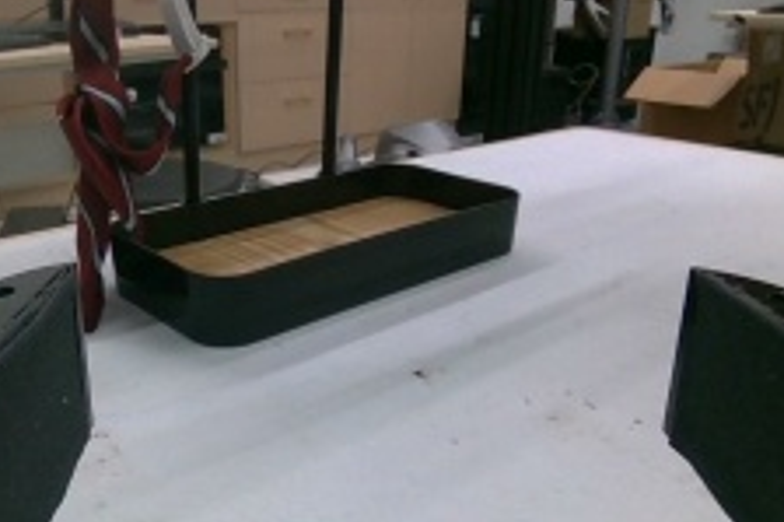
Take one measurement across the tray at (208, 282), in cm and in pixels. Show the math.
Physical size ≈ 20.0 cm
Opposite edges: (120, 293), (514, 213)
Size in the image = √((514 - 120)² + (293 - 213)²) = 402 px
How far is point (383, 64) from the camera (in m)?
3.212
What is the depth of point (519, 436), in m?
0.245
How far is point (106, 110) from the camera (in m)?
0.268
